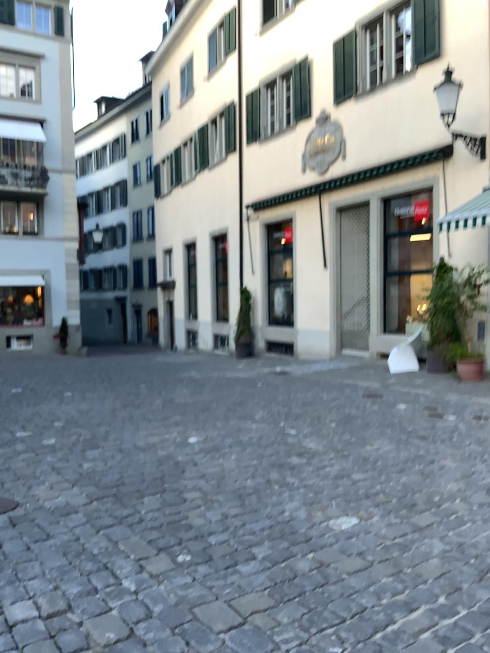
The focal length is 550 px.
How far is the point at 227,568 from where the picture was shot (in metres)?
2.64

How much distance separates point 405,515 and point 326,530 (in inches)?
21.9

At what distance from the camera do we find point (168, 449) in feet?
15.5

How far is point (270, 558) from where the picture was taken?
274 cm

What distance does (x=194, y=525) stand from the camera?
10.3ft

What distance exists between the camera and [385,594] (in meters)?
2.43

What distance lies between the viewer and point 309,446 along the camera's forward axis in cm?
478

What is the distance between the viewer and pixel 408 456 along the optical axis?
446 centimetres

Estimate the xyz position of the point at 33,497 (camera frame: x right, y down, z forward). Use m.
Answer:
(-1.37, 1.16, 3.57)

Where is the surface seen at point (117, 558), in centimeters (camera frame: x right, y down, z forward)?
(-63, 119, 273)

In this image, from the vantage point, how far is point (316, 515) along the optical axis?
10.8ft

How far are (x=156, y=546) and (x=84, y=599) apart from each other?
57 cm

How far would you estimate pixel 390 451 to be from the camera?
4.60 meters

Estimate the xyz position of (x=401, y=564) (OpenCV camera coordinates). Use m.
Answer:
(0.77, 1.20, 2.71)
